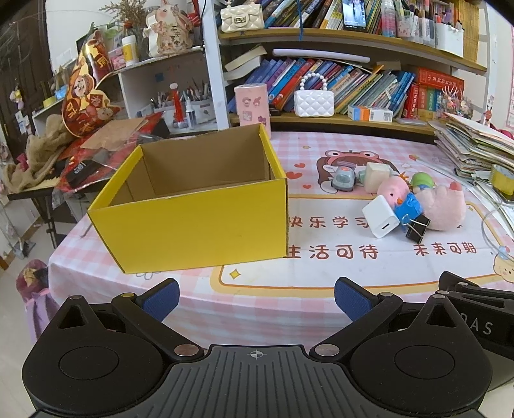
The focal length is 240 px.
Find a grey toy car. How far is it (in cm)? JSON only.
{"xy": [343, 179], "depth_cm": 41.1}
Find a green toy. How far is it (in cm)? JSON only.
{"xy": [423, 179], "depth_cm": 37.8}
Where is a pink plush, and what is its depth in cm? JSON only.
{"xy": [445, 206], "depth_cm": 28.6}
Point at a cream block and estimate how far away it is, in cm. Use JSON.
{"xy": [377, 175], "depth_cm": 39.3}
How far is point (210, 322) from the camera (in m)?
0.30
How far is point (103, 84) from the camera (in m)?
0.70
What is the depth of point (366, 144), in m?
0.60
